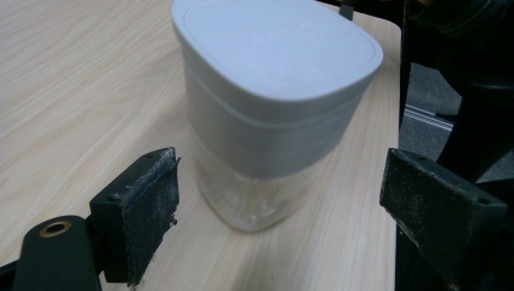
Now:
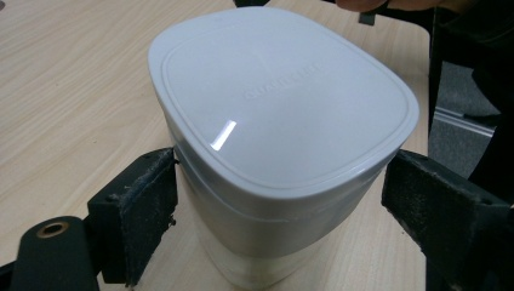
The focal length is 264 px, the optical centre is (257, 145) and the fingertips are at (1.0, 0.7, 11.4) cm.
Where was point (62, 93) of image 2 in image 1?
[64, 71]
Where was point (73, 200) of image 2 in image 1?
[82, 162]
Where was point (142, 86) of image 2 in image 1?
[141, 67]
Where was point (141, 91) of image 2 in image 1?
[140, 71]
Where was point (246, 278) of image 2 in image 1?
[247, 213]
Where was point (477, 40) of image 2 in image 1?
[441, 31]
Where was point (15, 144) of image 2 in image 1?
[20, 115]
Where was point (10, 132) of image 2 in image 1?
[14, 105]
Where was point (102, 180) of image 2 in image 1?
[108, 146]
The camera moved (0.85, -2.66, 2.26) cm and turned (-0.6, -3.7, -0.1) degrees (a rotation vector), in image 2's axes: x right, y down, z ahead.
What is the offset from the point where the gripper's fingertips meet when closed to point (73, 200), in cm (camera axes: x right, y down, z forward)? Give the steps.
Same point in image 1: (82, 162)
Lens distortion: small
Corrected for the turn = (82, 162) rotated by (0.6, 3.7, 0.1) degrees = (106, 158)
Parallax in y = 158 - 200 = -42 px
Pixels from centre = 158 - 145 = 13 px
Depth = (focal length * move down - pixels from centre * move ahead) / parallax = (264 * (-2.66) - 13 * 2.26) / (-42) = (-702.24 - 29.38) / (-42) = -731.62 / (-42) = 17.4 cm
Right of the camera: about -12.3 cm
Down from the camera: about 3.7 cm
Offset = (right, down, depth) - fingertips = (-12.3, 3.7, 17.4) - (1.0, 0.7, 11.4) = (-13.3, 3.0, 6.0) cm
Between the fingers? no
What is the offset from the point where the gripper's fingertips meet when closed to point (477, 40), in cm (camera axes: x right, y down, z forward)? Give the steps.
Same point in image 1: (441, 31)
Lens distortion: small
Corrected for the turn = (441, 31) rotated by (0.6, 3.7, 0.1) degrees = (469, 22)
Parallax in y = 22 - 40 = -18 px
Pixels from centre = 22 - 145 = -123 px
Depth = (focal length * move down - pixels from centre * move ahead) / parallax = (264 * (-2.66) - (-123) * 2.26) / (-18) = (-702.24 - (-277.98)) / (-18) = -424.26 / (-18) = 23.6 cm
Right of the camera: about 19.9 cm
Down from the camera: about -9.5 cm
Offset = (right, down, depth) - fingertips = (19.9, -9.5, 23.6) - (1.0, 0.7, 11.4) = (18.9, -10.2, 12.2) cm
Between the fingers? no
